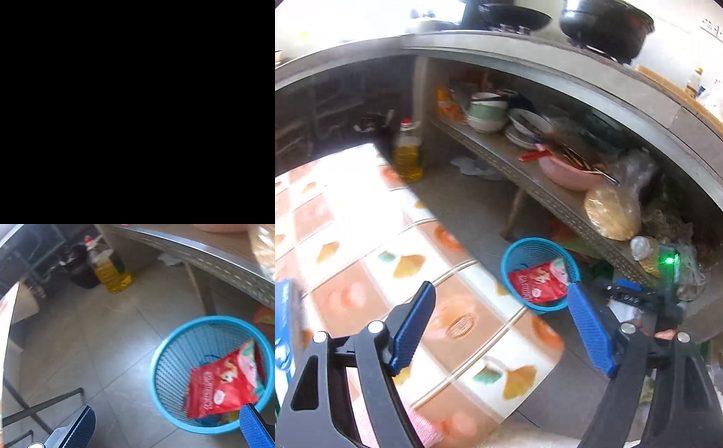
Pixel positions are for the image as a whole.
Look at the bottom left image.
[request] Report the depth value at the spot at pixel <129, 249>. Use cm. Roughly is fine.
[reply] 101
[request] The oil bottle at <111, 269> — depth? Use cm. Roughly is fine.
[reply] 103
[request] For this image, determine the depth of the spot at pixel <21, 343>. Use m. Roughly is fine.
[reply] 1.38
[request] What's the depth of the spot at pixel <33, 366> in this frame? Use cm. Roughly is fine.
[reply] 111
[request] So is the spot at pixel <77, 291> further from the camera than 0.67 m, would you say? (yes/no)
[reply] yes
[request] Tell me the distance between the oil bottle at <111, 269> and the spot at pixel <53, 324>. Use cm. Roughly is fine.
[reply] 57
